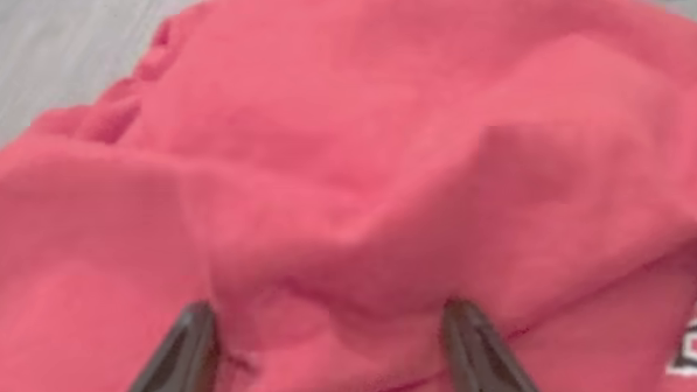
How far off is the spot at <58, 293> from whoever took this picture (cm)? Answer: 10.8 cm
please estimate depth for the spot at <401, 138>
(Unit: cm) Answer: 10.9 cm
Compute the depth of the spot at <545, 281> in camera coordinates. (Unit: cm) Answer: 9.7 cm
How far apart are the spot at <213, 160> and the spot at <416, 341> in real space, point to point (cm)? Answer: 5.1 cm
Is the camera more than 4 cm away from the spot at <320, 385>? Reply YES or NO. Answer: YES
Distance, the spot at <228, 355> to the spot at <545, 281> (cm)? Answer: 5.7 cm
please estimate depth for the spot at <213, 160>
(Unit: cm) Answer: 11.0 cm
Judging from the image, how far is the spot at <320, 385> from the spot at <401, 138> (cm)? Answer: 4.8 cm
